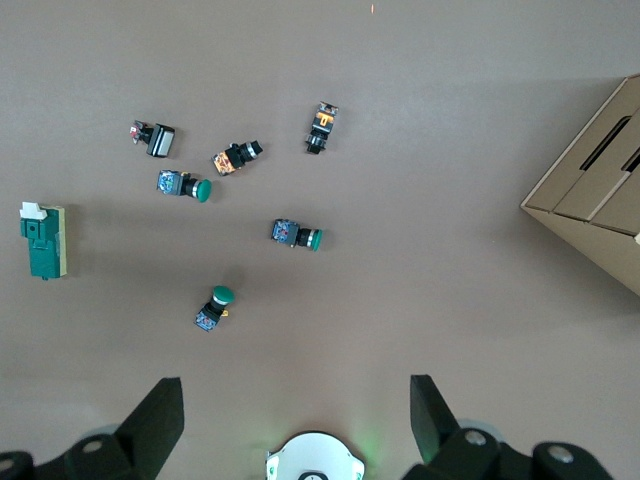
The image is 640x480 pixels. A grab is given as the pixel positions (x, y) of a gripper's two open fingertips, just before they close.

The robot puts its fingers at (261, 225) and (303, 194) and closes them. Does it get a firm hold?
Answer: No

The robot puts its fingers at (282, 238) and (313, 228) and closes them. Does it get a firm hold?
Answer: No

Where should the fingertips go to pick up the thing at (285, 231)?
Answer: [[293, 248], [302, 217]]

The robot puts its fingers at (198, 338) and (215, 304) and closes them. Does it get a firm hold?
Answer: No

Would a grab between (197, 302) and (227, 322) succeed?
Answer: Yes

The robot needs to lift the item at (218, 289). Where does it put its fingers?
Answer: [[203, 297], [233, 317]]

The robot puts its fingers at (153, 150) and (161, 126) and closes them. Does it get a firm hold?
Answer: No

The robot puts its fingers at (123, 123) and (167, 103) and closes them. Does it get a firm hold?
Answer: No

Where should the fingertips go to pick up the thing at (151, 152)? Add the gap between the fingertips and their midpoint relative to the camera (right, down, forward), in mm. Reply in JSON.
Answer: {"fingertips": [[153, 118], [153, 162]], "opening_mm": 69, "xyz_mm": [-274, -163, 624]}

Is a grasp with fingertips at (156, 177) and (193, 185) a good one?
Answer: No

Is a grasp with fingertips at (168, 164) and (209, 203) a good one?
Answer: Yes

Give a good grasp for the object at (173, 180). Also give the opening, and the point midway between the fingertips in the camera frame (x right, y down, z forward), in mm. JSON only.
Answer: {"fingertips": [[185, 200], [190, 167]], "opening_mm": 55, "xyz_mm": [-221, -95, 637]}

